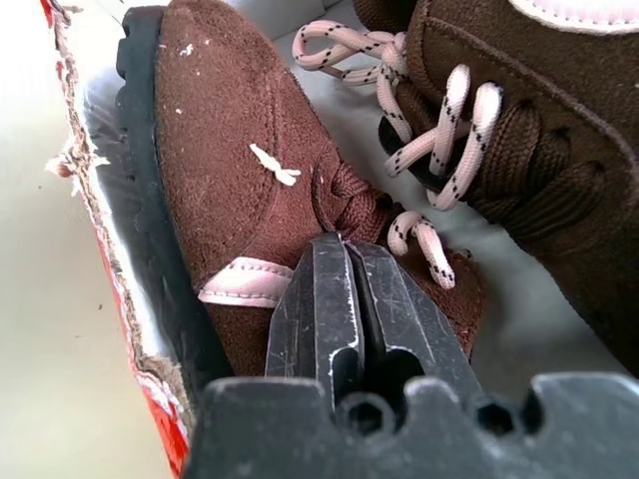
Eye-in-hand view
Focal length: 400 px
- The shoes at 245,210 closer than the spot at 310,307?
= no
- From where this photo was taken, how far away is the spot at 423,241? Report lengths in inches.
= 4.0
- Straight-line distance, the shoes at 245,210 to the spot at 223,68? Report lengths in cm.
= 3.9
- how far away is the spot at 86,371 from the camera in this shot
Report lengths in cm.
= 13.6
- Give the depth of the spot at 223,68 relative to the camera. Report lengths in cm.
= 10.0
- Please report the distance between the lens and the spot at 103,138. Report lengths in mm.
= 94
